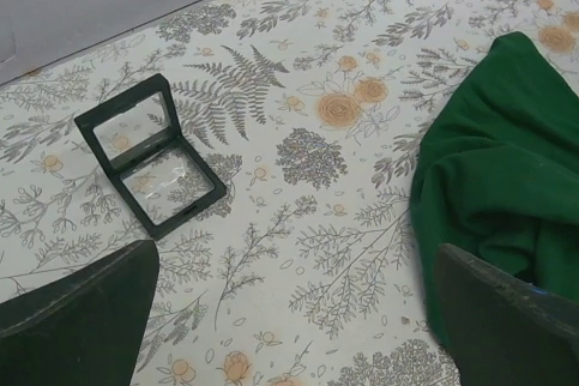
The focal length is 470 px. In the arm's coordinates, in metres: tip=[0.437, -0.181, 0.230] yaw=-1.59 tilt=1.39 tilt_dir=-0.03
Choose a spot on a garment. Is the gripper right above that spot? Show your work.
Garment: pixel (528, 182)
Where the gripper would land: (272, 366)
Offset right in the image ≈ 0.179 m
Offset up in the image ≈ 0.118 m
Image right, in the arm's axes = (cos(yaw), sin(yaw)) = (cos(-1.59), sin(-1.59)) = (-0.019, -1.000)
Image up, in the arm's axes = (-sin(yaw), cos(yaw)) = (1.000, -0.019)
Move = offset right * image right + offset up * image up = 0.179 * (-0.019, -1.000) + 0.118 * (1.000, -0.019) = (0.115, -0.181) m
New position = tip + move = (0.437, -0.181) + (0.115, -0.181) = (0.552, -0.362) m
Length of the move = sqrt(0.115^2 + (-0.181)^2) = 0.214 m
Lined up (within 0.02 m)? 0.214 >= 0.02, so no
